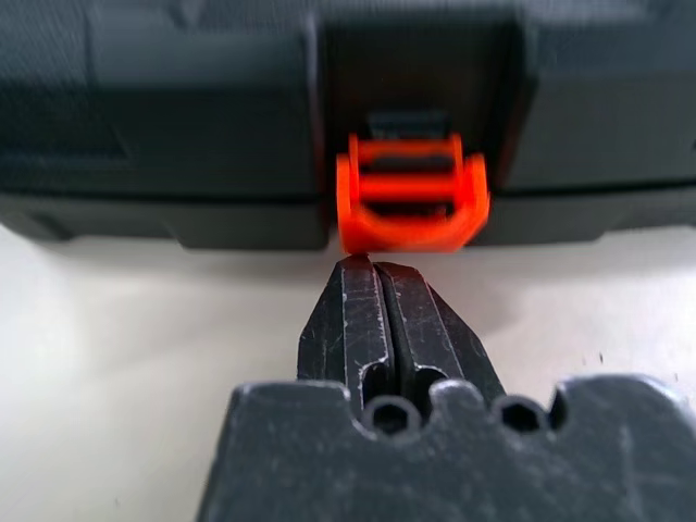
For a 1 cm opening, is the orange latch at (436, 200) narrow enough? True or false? False
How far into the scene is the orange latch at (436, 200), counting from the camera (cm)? 8.0 cm
